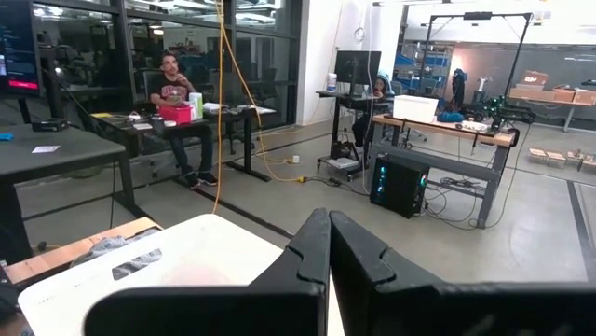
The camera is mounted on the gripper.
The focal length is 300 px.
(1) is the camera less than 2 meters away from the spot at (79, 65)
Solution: No.
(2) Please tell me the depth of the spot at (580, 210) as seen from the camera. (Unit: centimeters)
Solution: 312.9 centimeters.
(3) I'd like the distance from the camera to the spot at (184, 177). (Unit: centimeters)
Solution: 310.5 centimeters.
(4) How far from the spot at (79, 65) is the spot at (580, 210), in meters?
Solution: 5.468 meters.
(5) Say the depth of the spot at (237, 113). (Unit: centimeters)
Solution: 286.9 centimeters.
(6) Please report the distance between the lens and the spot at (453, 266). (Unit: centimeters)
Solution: 215.2 centimeters.
